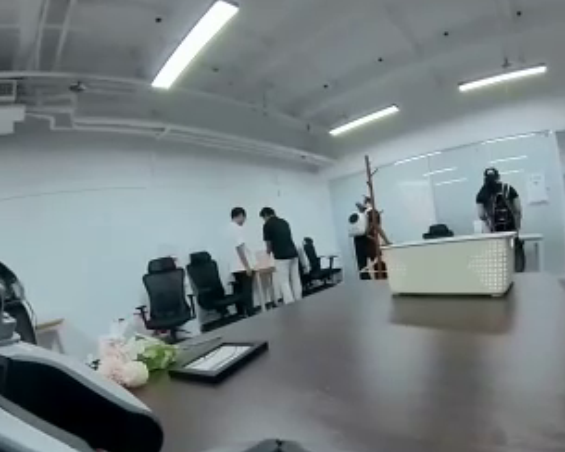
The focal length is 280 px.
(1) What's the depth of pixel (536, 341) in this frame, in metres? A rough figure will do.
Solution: 0.29
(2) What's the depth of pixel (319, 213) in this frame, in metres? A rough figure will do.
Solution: 6.00
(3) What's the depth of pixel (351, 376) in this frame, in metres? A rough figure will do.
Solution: 0.32
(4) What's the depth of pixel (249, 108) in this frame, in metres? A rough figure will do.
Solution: 4.76
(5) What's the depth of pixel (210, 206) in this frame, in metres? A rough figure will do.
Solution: 4.32
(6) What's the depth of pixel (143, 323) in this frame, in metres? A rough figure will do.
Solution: 3.04
